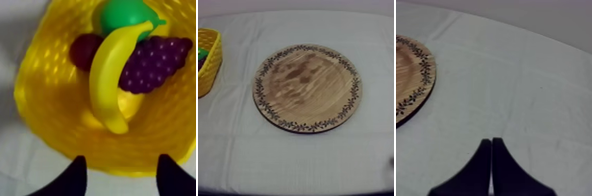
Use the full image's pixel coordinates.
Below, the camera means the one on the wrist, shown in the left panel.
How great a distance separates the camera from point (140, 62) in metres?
0.239

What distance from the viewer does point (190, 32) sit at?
0.790ft

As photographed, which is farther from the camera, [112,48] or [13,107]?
[13,107]

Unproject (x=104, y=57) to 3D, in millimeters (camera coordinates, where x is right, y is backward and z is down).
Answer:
(7, -211, -43)

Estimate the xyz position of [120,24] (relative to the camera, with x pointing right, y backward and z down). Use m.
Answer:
(0.025, -0.223, -0.086)

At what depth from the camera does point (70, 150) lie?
20.0 centimetres

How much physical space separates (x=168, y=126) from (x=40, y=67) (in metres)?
0.159

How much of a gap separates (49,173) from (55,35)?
0.210 m

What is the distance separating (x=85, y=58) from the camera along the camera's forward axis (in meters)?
0.242

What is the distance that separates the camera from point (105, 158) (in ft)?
0.678

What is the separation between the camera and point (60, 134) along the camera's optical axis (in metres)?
0.213

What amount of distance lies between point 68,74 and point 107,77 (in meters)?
0.063

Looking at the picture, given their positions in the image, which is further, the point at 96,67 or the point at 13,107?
the point at 13,107

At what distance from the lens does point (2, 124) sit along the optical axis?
0.973 feet

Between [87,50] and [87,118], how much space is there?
0.086 metres

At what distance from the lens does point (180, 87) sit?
238mm
